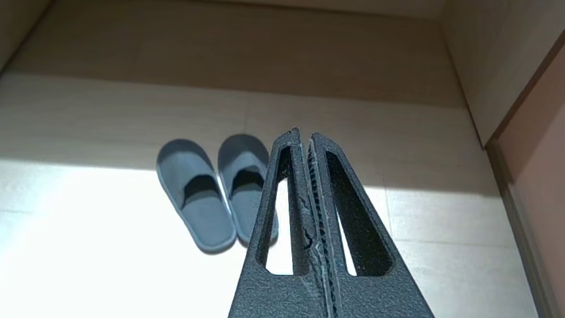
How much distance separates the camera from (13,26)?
104.2 centimetres

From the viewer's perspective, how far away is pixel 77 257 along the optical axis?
0.745 metres

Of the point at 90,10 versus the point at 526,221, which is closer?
the point at 526,221

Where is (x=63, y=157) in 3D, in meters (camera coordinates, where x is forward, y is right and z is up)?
(0.877, -0.464, 0.005)

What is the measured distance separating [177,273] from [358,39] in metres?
0.821

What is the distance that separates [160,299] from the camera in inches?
27.97

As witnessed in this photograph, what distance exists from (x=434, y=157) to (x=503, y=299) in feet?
1.070

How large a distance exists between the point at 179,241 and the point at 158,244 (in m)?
0.038

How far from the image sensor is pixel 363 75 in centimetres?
111.2

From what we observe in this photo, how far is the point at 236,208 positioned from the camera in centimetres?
81.6

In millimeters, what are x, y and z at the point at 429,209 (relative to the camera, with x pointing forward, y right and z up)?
(865, 299, -102)

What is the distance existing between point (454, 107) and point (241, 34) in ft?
1.961

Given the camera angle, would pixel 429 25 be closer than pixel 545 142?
No

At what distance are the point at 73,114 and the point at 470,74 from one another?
3.145 feet

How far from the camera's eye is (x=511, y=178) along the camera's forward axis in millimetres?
879

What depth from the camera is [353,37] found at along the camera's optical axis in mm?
1212

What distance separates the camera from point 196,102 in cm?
100.7

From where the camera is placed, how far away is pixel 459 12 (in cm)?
114.4

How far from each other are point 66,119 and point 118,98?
12.4 centimetres

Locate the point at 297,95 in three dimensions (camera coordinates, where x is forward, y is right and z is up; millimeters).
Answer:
(1046, 36, 158)
